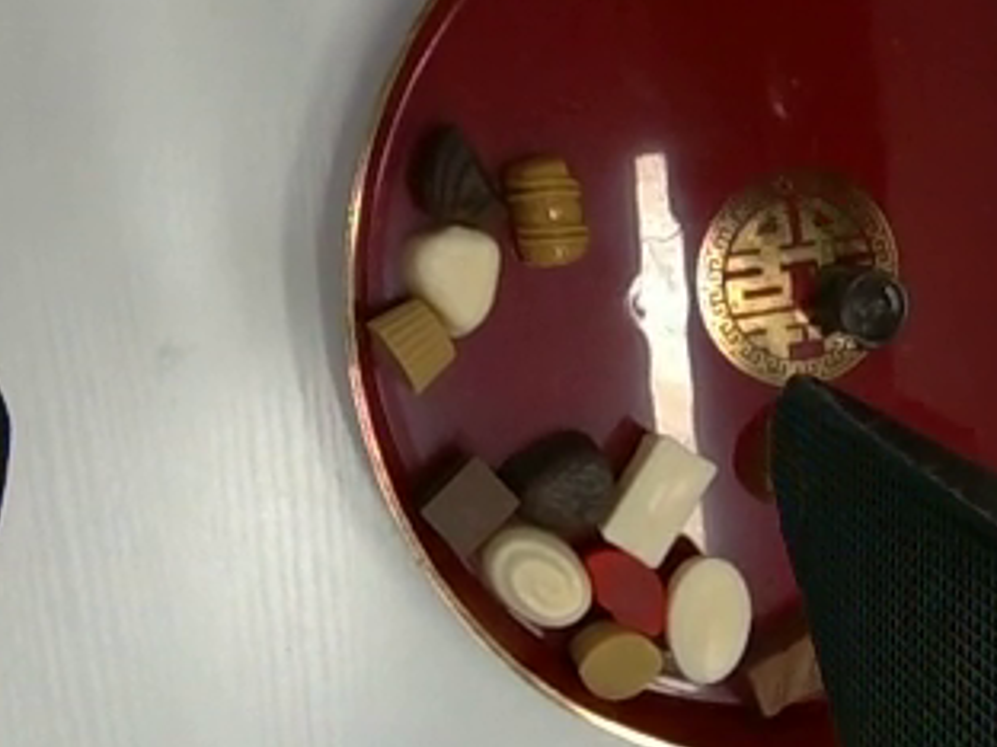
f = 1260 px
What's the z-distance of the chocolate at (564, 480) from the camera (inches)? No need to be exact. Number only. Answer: 15
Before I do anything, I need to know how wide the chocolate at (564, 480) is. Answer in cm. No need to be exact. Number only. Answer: 3
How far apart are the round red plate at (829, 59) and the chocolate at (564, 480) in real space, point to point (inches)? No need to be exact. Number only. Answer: 6
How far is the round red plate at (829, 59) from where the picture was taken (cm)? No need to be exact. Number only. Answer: 40
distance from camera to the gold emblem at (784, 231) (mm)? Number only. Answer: 397
